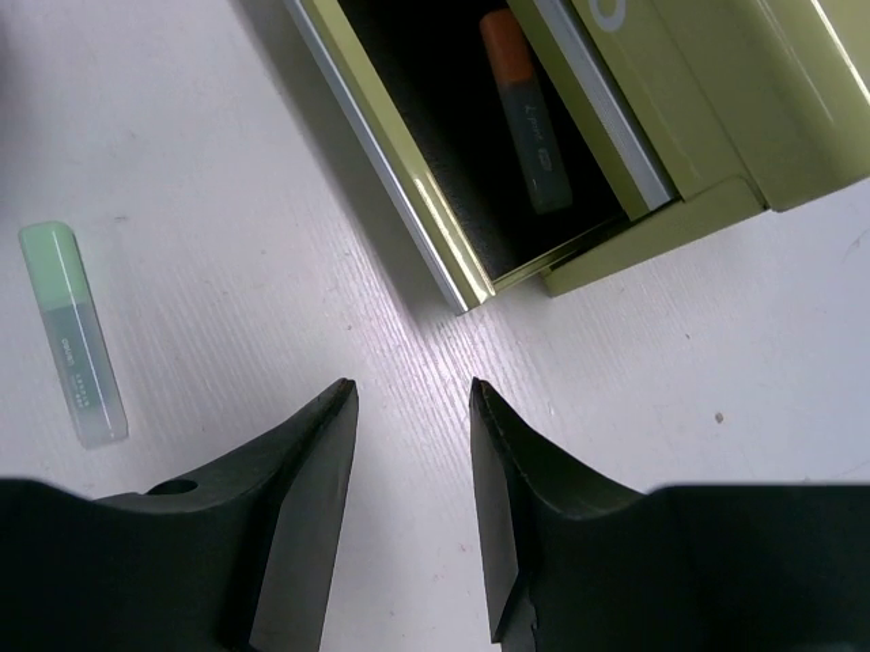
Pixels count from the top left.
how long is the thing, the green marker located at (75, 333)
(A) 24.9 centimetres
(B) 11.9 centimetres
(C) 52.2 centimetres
(B) 11.9 centimetres
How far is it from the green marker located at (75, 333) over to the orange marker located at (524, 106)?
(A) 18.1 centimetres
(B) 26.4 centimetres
(B) 26.4 centimetres
